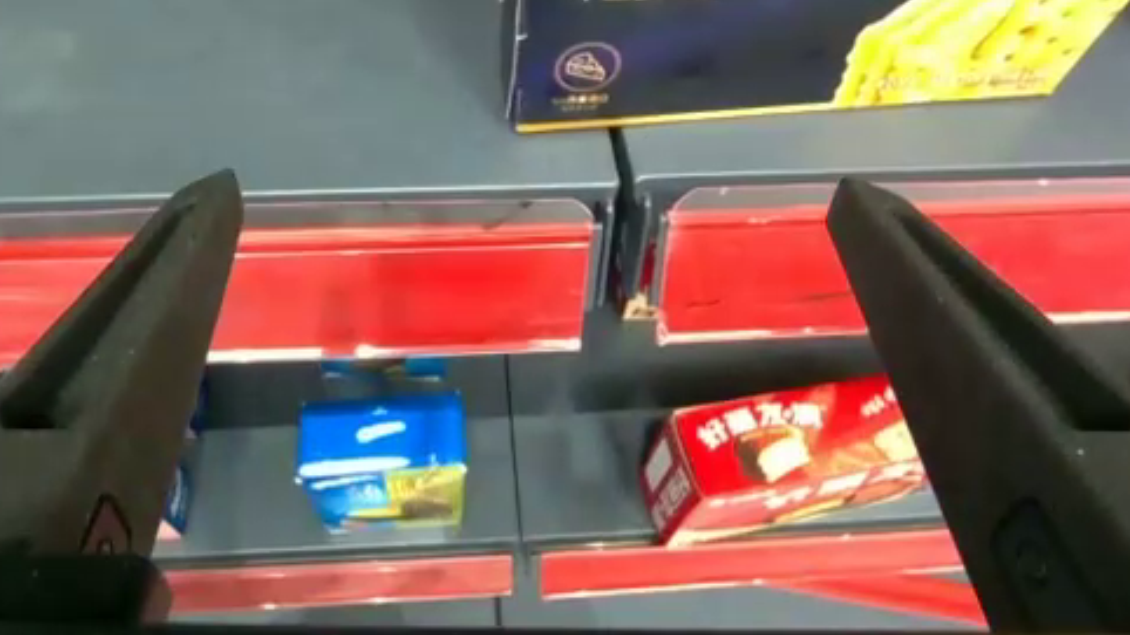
(1) If a curtain were drawn across the photo starting from the right edge, would the blue box @ 383,446 be hidden before the centre is?
Solution: No.
(2) For the blue box @ 383,446 to come late in a sideways sweep across the picture, which side should the sweep start on, left or right?
Solution: Right.
